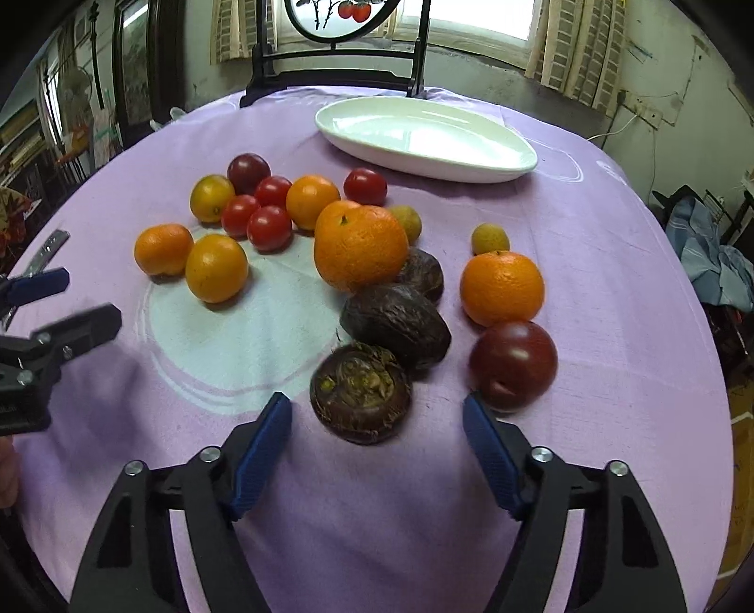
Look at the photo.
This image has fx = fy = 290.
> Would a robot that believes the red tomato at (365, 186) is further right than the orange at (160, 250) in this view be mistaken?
no
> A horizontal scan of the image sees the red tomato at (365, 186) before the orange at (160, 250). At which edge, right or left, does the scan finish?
left
